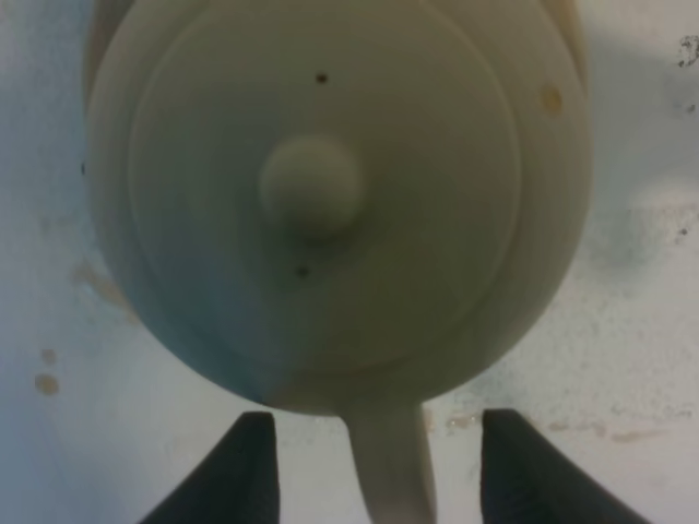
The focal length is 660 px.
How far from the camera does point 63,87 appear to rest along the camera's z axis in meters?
0.155

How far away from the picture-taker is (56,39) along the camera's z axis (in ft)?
0.497

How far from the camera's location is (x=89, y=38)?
0.151m

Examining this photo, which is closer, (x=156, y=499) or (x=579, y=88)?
(x=579, y=88)

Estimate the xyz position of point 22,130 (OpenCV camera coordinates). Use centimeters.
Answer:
(-7.7, -3.0, 15.8)

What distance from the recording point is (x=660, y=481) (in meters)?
0.181

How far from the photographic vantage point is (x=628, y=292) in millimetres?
164

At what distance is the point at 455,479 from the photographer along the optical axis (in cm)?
18.4

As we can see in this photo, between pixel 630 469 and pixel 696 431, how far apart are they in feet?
0.064

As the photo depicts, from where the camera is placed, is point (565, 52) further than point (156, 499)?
No

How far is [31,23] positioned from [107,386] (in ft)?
0.302

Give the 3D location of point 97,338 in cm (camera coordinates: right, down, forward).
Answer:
(-6.6, 2.1, 17.5)

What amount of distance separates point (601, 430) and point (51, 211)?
0.496 feet

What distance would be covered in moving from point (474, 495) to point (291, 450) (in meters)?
0.052

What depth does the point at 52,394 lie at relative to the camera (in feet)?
0.593

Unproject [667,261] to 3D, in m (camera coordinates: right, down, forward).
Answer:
(0.077, 0.001, 0.161)

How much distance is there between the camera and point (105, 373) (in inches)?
7.01

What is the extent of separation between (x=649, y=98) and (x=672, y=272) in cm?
4.2

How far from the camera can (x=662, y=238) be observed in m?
0.159
